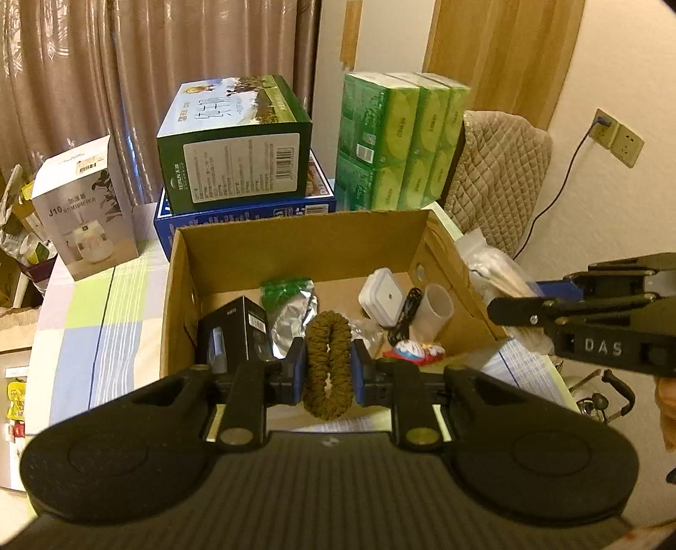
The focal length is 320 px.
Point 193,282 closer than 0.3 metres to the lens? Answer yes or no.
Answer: no
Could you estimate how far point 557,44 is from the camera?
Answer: approximately 0.520 metres
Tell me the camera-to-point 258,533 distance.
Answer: approximately 0.036 metres
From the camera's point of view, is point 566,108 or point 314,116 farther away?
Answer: point 314,116
